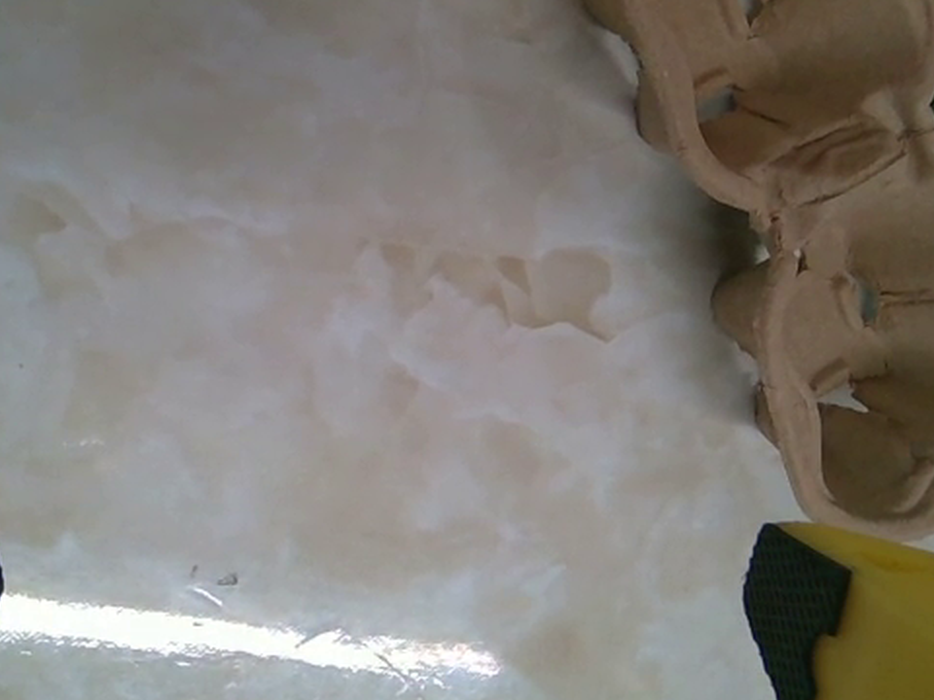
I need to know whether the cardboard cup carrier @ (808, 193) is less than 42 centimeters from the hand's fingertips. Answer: Yep.
